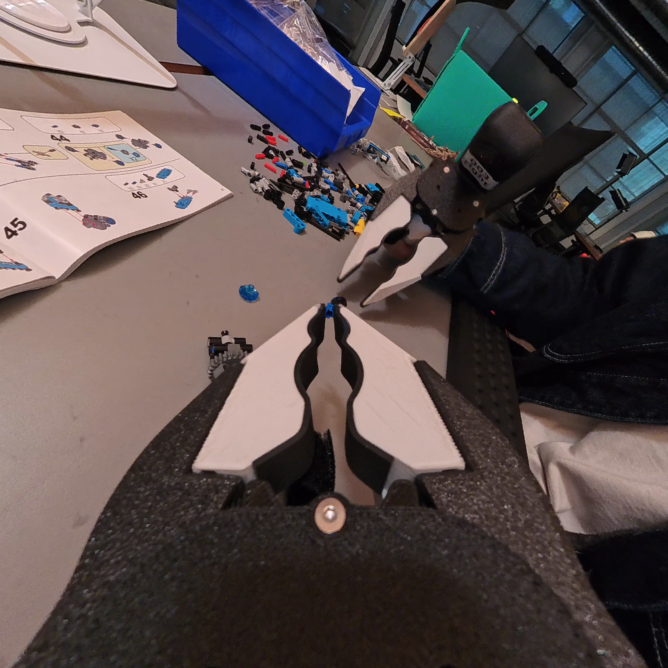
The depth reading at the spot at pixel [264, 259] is 267 mm.
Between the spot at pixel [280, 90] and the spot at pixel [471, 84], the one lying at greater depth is the spot at pixel [471, 84].
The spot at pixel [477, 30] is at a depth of 4794 mm.
